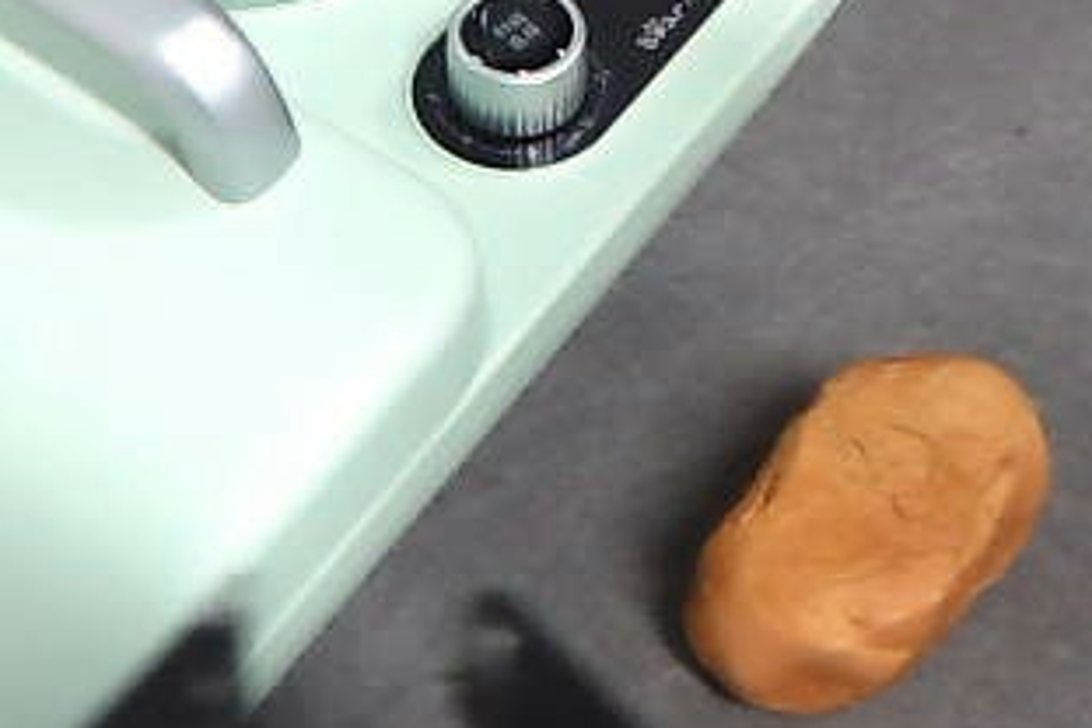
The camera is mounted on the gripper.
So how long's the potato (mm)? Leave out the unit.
90
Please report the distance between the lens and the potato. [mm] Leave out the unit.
329
